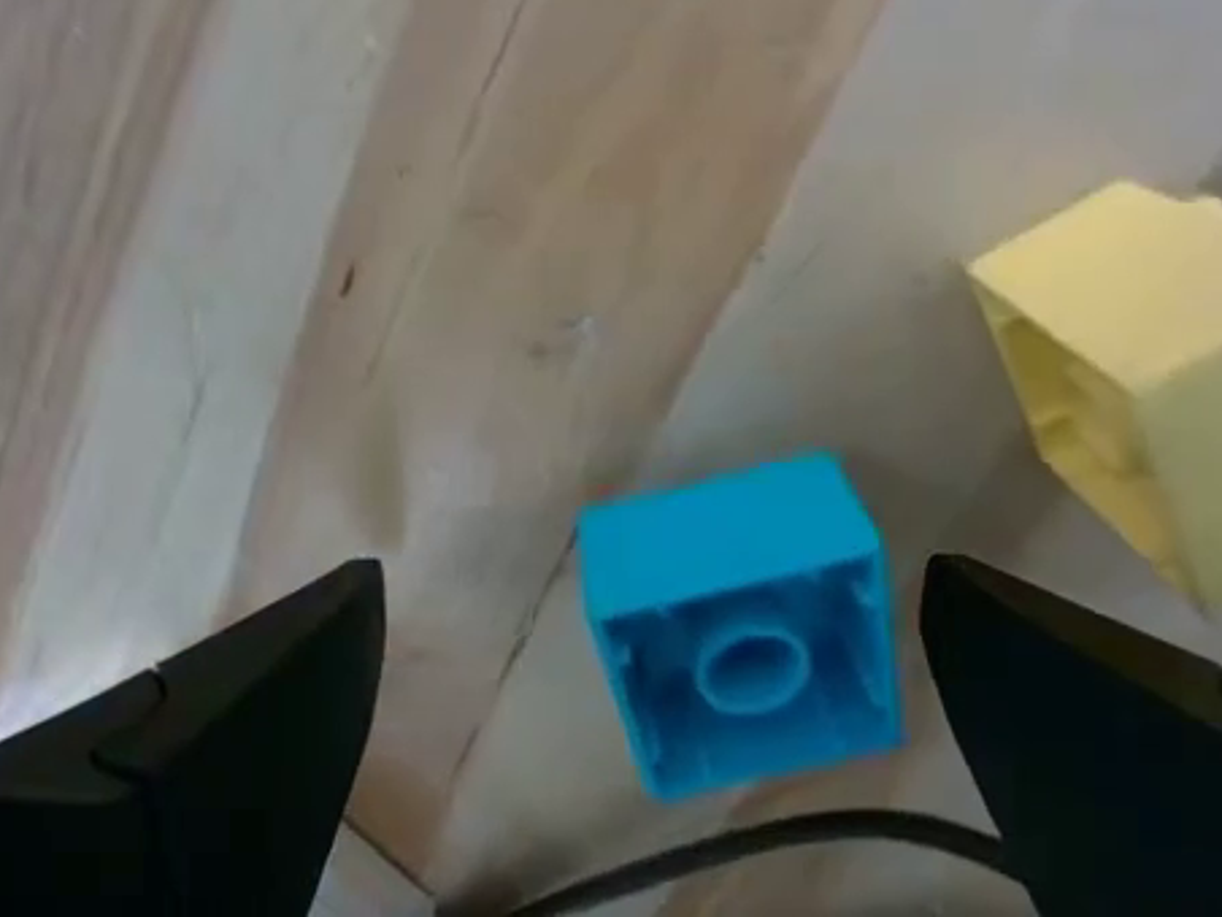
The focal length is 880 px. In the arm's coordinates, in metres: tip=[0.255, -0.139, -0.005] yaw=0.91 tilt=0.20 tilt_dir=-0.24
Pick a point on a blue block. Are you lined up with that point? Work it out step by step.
Blue block: at (739, 653)
Spot straight below the gripper: (664, 591)
Offset right in the picture ≈ 0.007 m
Offset up in the picture ≈ 0.001 m
Picture right, in the arm's axes = (cos(yaw), sin(yaw)) = (cos(0.91), sin(0.91)) = (0.614, 0.790)
Picture up, in the arm's axes = (-sin(yaw), cos(yaw)) = (-0.790, 0.614)
Move = offset right · picture right + offset up · picture up = 0.007 · (0.614, 0.790) + 0.001 · (-0.790, 0.614) = (0.004, 0.006) m
Goal = tip + move = (0.255, -0.139) + (0.004, 0.006) = (0.259, -0.133) m
Distance to move = √(0.004² + 0.006²) = 0.007 m
Lined up (within 0.02 m)? 0.007 < 0.02, so yes
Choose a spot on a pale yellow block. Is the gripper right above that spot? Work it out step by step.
Pale yellow block: at (1196, 390)
Spot straight below the gripper: (664, 591)
Offset right in the picture ≈ 0.041 m
Offset up in the picture ≈ 0.037 m
Picture right, in the arm's axes = (cos(yaw), sin(yaw)) = (cos(0.91), sin(0.91)) = (0.614, 0.790)
Picture up, in the arm's axes = (-sin(yaw), cos(yaw)) = (-0.790, 0.614)
Move = offset right · picture right + offset up · picture up = 0.041 · (0.614, 0.790) + 0.037 · (-0.790, 0.614) = (-0.004, 0.055) m
Goal = tip + move = (0.255, -0.139) + (-0.004, 0.055) = (0.251, -0.084) m
Distance to move = √((-0.004)² + 0.055²) = 0.055 m
Lined up (within 0.02 m)? 0.055 ≥ 0.02, so no
